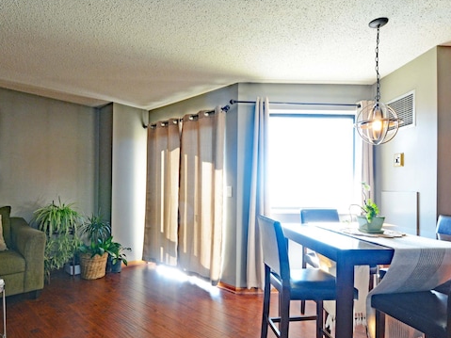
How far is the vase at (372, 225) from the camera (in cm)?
227.3
